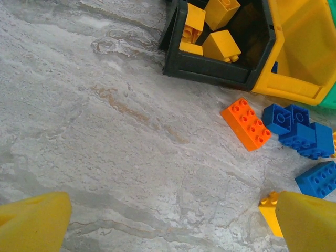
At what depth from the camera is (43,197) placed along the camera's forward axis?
8.2cm

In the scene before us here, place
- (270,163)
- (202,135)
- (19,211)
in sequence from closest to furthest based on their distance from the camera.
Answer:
(19,211) < (202,135) < (270,163)

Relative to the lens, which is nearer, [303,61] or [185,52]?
[185,52]

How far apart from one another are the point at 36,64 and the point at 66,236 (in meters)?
0.17

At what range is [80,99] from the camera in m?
0.22

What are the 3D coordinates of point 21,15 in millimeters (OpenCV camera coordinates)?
(-164, -122, 225)

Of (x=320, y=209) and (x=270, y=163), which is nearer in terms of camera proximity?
(x=320, y=209)

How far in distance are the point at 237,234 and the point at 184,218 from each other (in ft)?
0.22

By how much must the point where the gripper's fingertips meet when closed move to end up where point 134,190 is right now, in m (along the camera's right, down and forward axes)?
(-0.037, 0.029, 0.114)

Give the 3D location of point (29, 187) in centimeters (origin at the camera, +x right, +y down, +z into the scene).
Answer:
(-12.4, 5.4, 17.8)

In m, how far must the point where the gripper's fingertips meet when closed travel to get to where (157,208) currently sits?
0.13

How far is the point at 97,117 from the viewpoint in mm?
218

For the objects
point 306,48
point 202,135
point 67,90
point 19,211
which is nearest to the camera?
point 19,211

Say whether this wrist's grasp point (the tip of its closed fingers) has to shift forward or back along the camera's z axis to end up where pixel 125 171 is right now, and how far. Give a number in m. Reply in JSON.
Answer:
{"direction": "forward", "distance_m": 0.117}

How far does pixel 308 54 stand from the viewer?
1.041 feet

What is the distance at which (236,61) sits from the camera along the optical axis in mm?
286

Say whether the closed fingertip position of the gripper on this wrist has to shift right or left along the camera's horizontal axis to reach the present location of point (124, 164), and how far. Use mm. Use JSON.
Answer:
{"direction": "left", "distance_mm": 48}

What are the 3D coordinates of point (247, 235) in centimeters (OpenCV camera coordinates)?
(8.7, 12.4, 23.1)

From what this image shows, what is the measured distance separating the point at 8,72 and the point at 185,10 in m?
0.19

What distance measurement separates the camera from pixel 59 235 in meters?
0.09

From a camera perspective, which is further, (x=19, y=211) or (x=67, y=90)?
(x=67, y=90)

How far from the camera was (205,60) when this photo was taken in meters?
0.24

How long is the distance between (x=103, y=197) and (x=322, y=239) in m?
0.17

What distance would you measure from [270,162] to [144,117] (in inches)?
7.05

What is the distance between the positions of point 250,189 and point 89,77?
231mm

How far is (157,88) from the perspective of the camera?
0.831ft

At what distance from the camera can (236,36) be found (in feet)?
0.97
